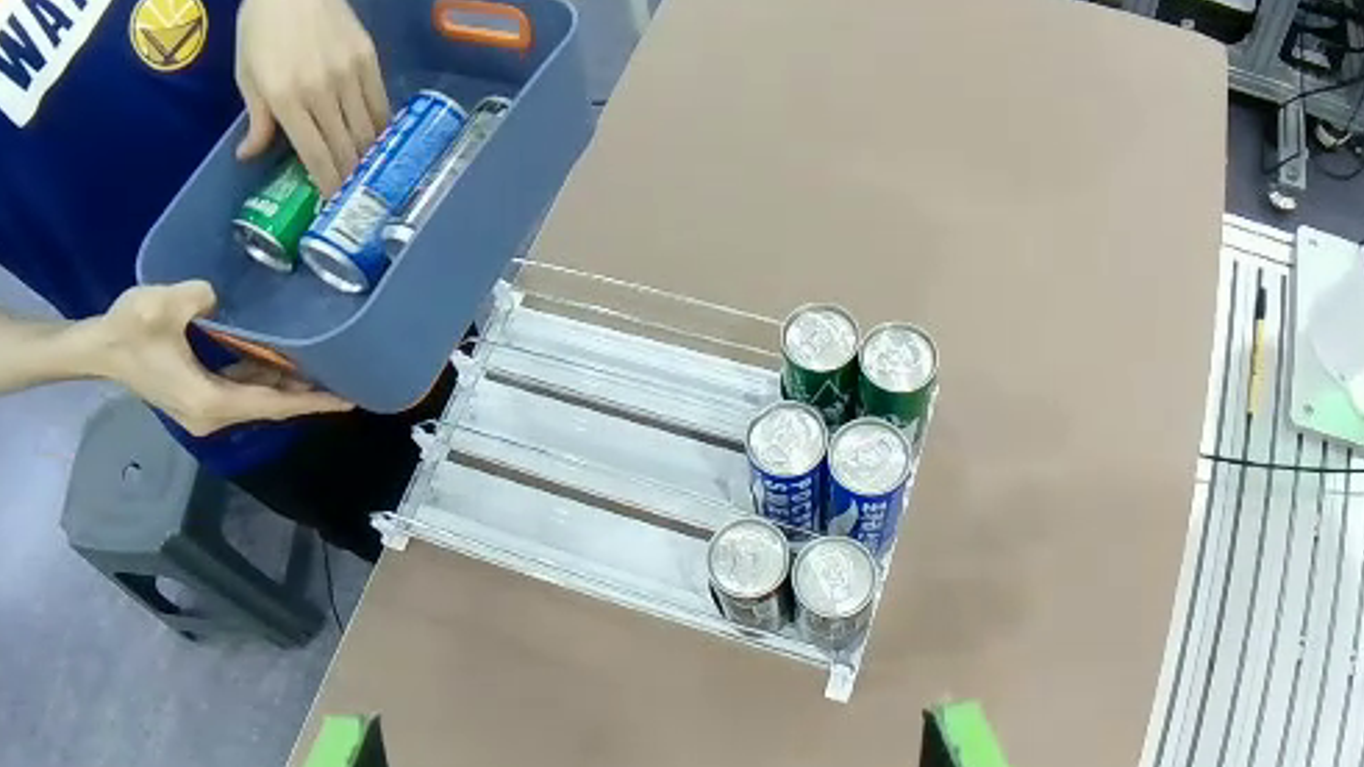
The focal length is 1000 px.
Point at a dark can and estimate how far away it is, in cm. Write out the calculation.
Location: (815, 332)
Edges: (784, 365), (857, 365)
Apparent span = 857 - 784 = 73 px
True span ≈ 4.7 cm
Depth = focal length × true span / apparent span = 1000 × 4.7 / 73 = 64.4 cm
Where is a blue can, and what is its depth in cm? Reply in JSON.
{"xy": [340, 248], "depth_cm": 56.9}
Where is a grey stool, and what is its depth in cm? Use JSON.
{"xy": [143, 518], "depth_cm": 137.6}
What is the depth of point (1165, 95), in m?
0.870
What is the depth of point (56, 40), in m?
0.528
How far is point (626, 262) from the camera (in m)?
0.862
